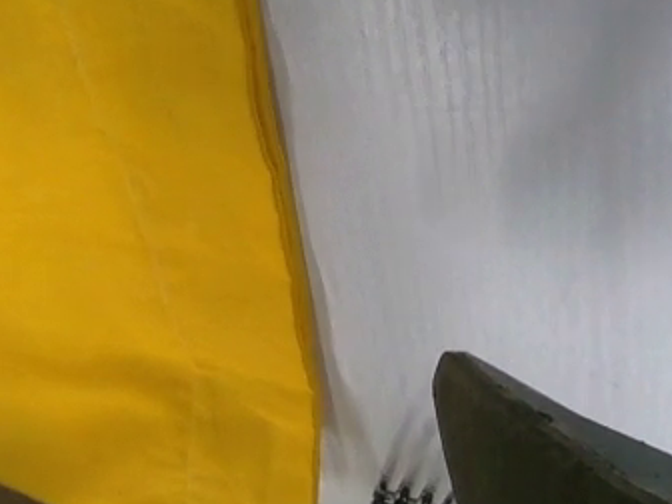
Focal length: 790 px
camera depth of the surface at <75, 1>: 0.163 m
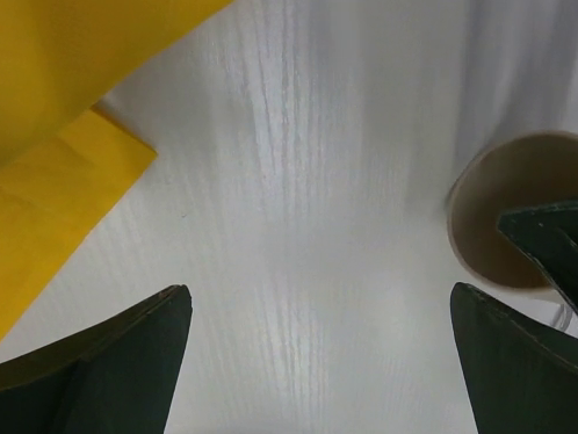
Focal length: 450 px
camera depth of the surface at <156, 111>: 0.166 m
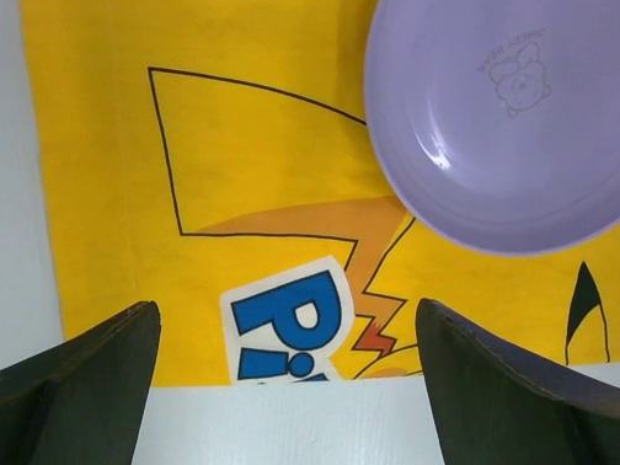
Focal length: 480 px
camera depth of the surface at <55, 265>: 0.263 m
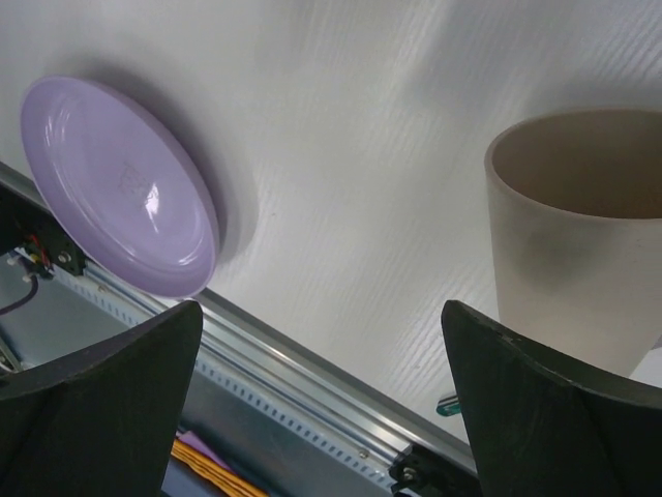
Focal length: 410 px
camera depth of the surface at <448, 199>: 0.233 m
